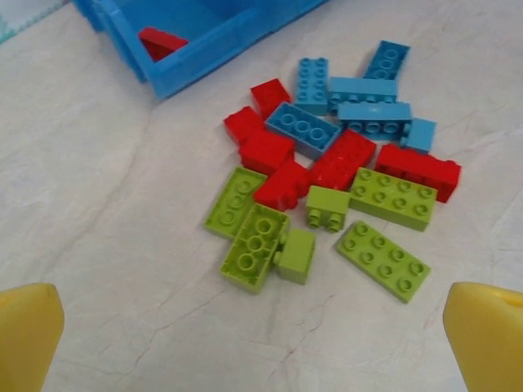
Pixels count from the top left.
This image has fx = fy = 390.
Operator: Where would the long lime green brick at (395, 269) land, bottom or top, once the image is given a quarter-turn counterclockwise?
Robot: top
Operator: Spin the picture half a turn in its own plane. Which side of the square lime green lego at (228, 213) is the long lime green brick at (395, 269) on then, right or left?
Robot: left
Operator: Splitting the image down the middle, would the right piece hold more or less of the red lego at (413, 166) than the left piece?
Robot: more
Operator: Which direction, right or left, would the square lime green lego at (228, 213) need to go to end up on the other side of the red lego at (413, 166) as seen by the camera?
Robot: right
